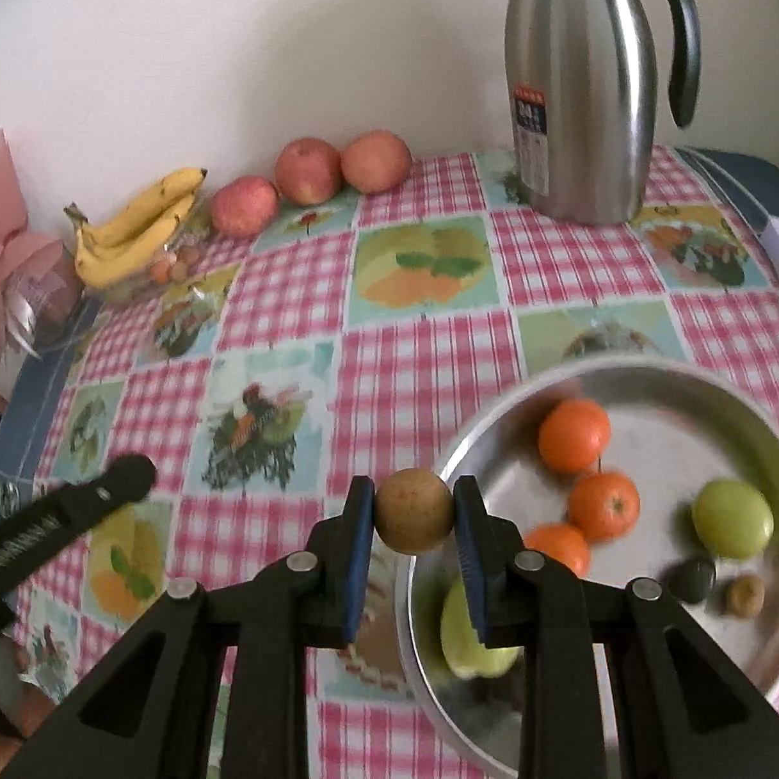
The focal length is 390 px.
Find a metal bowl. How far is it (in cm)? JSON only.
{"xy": [655, 370], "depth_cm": 18.7}
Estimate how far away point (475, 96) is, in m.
0.339
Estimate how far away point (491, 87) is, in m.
0.328
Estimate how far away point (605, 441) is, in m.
0.178
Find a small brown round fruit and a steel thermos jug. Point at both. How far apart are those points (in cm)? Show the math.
Small brown round fruit: pixel (415, 511), depth ≈ 10.5 cm
Steel thermos jug: pixel (584, 88), depth ≈ 19.7 cm
Difference across the image ≈ 27.4 cm
Depth difference = 19.7 - 10.5 = 9.2 cm
Straight-line distance = √(difference across the image² + depth difference²) = √(27.4² + 9.2²) = 28.9 cm
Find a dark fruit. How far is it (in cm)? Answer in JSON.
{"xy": [693, 579], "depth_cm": 13.8}
